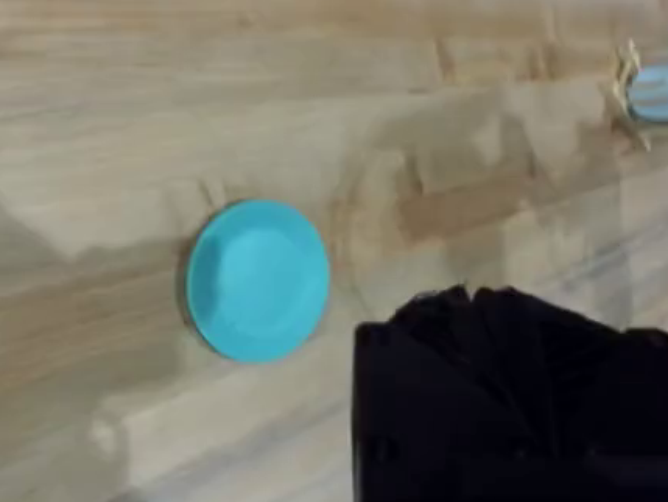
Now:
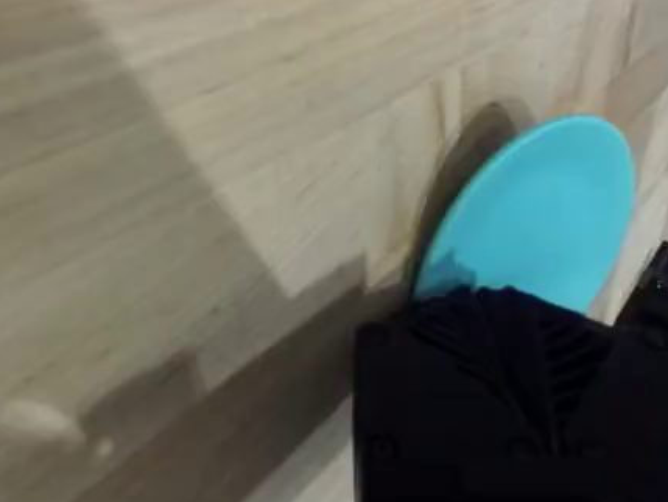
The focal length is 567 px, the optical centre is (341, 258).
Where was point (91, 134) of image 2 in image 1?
[15, 173]
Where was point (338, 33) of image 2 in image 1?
[127, 153]
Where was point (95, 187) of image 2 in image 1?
[15, 189]
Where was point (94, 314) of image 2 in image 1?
[10, 230]
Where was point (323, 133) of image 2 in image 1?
[121, 189]
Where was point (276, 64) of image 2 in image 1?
[93, 161]
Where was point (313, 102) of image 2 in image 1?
[115, 176]
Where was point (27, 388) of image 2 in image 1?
out of view
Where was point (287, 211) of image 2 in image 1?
[102, 216]
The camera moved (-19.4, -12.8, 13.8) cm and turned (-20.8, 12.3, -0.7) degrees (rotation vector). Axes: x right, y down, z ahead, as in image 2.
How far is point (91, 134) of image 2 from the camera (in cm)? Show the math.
Same point in image 1: (15, 173)
Lens distortion: small
With the camera's turn undone = (15, 173) rotated by (20.8, -12.3, 0.7) degrees = (-243, -109)
Shift in x = -243 − 91 = -334 px
Pixels from centre = -243 − 341 = -584 px
Depth = (focal length × move right − pixels from centre × move ahead) ÷ shift = (567 × (-19.4) − (-584) × 13.8) ÷ (-334) = (-10999.8 − (-8059.2)) ÷ (-334) = -2940.6 ÷ (-334) = 8.8 cm
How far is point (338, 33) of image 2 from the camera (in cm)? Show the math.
Same point in image 1: (127, 153)
Lens distortion: small
With the camera's turn undone = (127, 153) rotated by (20.8, -12.3, 0.7) degrees = (-77, -124)
Shift in x = -77 − 338 = -415 px
Pixels from centre = -77 − 341 = -418 px
Depth = (focal length × move right − pixels from centre × move ahead) ÷ shift = (567 × (-19.4) − (-418) × 13.8) ÷ (-415) = (-10999.8 − (-5768.4)) ÷ (-415) = -5231.4 ÷ (-415) = 12.6 cm
